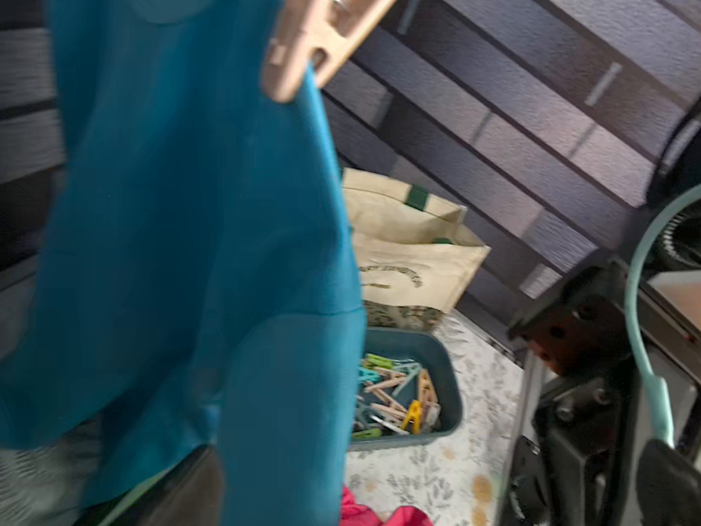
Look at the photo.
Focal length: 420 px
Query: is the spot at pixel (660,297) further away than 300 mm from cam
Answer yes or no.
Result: no
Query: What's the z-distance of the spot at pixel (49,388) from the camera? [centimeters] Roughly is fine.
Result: roughly 45 cm
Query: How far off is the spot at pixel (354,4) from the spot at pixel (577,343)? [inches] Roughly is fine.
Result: roughly 6 in
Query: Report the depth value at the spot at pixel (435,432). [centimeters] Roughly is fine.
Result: roughly 63 cm
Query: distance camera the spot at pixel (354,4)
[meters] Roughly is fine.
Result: roughly 0.13 m
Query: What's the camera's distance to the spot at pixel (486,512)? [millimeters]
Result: roughly 643 mm
